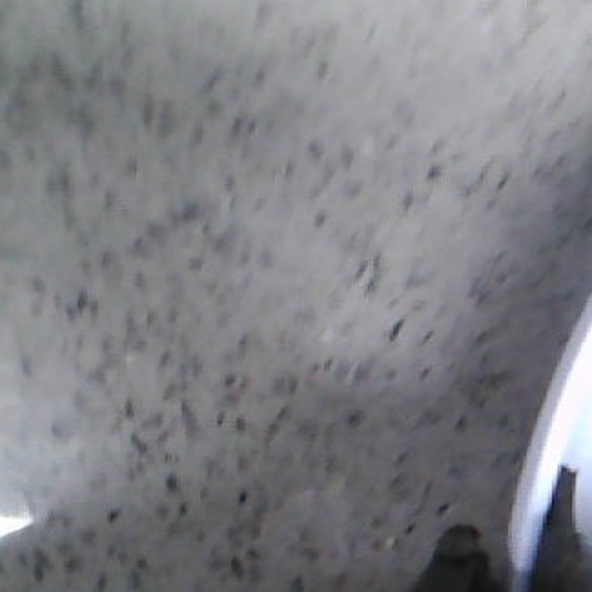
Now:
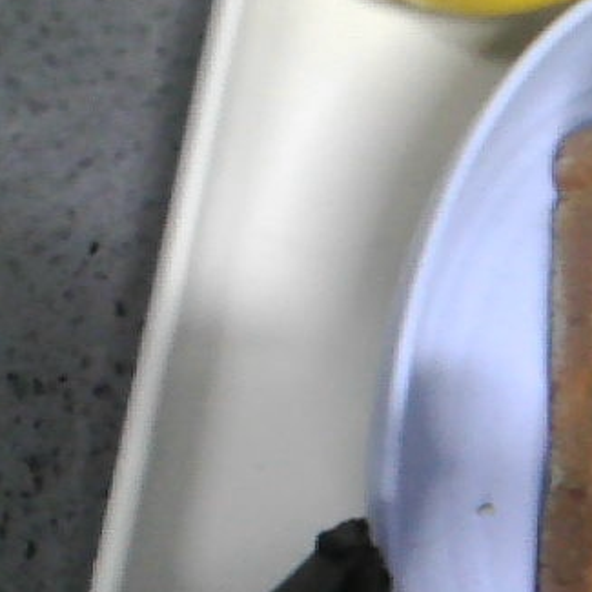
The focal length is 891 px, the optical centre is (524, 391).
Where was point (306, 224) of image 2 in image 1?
out of view
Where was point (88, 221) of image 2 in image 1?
out of view
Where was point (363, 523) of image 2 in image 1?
on the gripper
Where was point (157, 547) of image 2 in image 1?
out of view
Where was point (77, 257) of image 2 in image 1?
out of view
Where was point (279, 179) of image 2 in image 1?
out of view
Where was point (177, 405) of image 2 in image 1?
out of view
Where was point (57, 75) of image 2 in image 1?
out of view
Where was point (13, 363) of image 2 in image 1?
out of view
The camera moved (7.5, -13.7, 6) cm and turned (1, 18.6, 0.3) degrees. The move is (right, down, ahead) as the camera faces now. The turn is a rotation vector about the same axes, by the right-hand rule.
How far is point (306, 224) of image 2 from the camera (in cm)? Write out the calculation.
Match in image 1: out of view, so can't triangulate
Depth ≈ 16.7 cm
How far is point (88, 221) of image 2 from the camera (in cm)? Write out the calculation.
Match in image 1: out of view, so can't triangulate
Depth ≈ 14.3 cm
